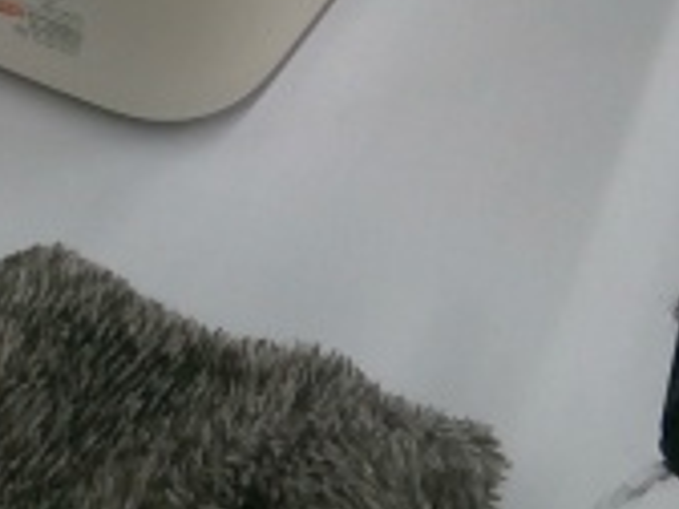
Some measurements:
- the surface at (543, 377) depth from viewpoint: 207 mm
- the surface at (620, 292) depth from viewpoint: 223 mm
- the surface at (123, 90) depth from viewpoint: 219 mm
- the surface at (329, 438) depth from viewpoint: 148 mm
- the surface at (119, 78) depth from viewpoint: 215 mm
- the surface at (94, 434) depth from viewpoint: 175 mm
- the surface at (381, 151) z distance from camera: 241 mm
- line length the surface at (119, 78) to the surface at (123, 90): 5 mm
